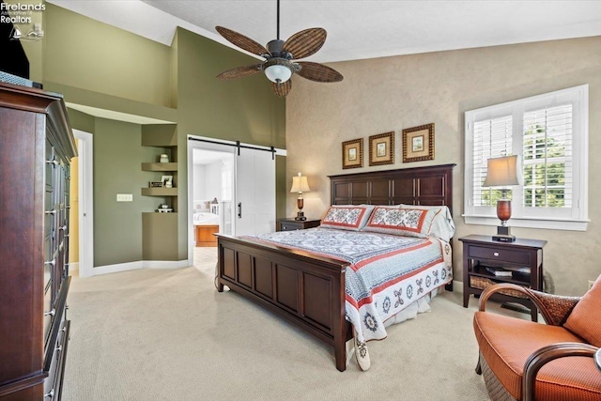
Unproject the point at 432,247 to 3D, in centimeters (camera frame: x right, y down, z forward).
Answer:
(142, 50, 299)

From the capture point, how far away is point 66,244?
221cm

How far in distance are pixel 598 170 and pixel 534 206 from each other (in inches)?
22.6

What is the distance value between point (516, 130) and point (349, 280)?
8.73 ft

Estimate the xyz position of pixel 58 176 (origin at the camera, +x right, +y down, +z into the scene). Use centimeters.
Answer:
(-140, -14, 160)

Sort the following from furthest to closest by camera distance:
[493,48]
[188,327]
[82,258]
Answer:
[82,258] > [493,48] > [188,327]

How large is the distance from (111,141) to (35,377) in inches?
172

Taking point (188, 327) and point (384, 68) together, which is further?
point (384, 68)

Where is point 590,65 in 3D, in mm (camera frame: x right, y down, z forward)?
(2739, -1279, 2627)

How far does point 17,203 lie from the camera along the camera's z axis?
836 millimetres

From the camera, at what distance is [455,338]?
2.28 m

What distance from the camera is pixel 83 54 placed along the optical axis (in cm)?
419

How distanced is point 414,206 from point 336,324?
2.38m

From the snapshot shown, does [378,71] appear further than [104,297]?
Yes

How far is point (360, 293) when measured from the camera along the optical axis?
2.02 m

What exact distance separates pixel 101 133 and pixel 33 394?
4389mm

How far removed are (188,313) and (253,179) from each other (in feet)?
10.3

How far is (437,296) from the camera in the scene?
326 cm

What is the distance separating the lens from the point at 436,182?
3641mm

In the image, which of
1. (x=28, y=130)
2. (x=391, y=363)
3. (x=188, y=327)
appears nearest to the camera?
(x=28, y=130)

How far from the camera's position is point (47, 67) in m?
3.89

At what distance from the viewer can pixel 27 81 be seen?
0.96 metres

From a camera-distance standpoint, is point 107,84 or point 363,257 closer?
point 363,257
